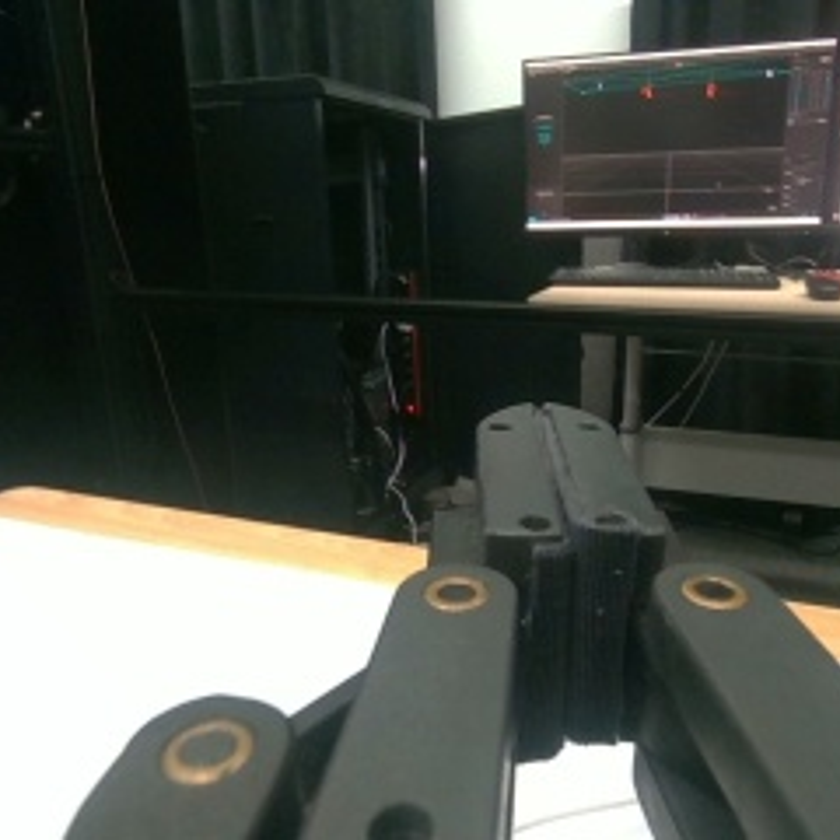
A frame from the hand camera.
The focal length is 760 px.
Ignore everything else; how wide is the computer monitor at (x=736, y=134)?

0.36 metres

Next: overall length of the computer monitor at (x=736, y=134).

0.62 metres

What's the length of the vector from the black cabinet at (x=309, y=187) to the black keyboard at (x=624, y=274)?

0.71 metres

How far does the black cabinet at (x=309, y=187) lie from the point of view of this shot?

1.68 metres

